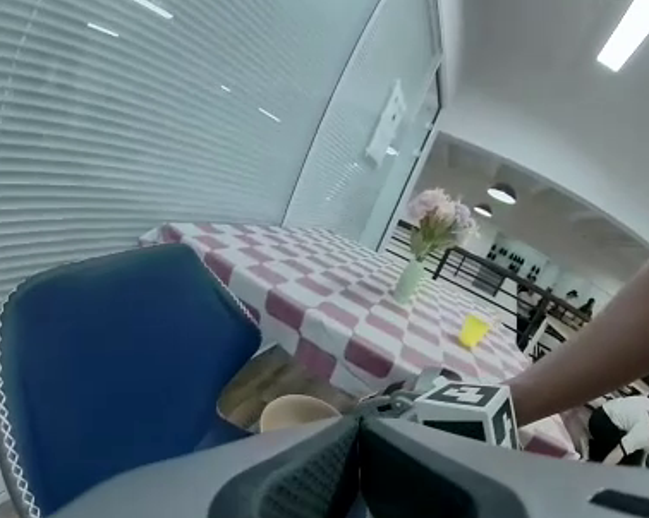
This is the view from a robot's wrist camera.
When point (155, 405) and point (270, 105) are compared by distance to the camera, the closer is point (155, 405).
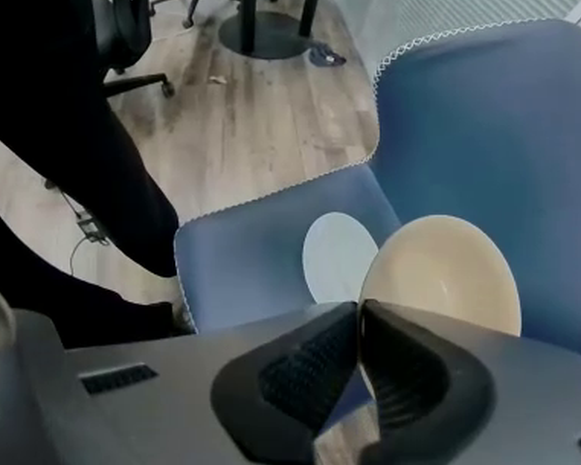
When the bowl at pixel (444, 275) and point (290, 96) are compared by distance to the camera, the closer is the bowl at pixel (444, 275).
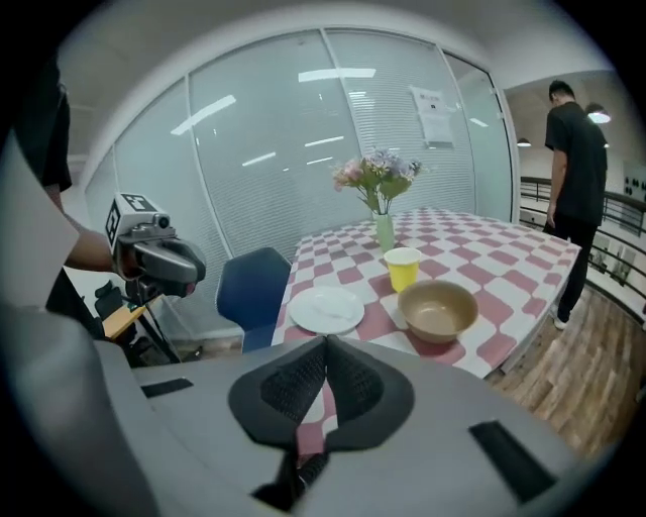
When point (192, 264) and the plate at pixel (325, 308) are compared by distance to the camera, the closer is point (192, 264).
